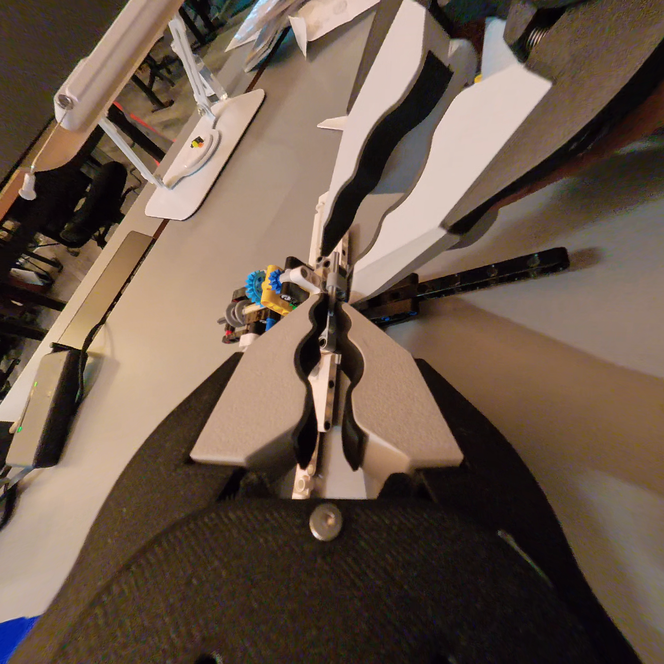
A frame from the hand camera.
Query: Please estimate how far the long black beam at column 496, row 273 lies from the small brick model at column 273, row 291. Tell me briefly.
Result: Somewhere around 119 mm.
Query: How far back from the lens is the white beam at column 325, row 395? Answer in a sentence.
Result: I'd estimate 163 mm.
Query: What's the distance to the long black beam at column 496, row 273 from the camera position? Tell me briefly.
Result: Somewhere near 146 mm.
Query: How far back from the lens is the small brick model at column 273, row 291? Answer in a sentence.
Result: The camera is 154 mm from the small brick model at column 273, row 291.
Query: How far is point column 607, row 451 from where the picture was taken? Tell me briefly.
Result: Estimated at 111 mm.
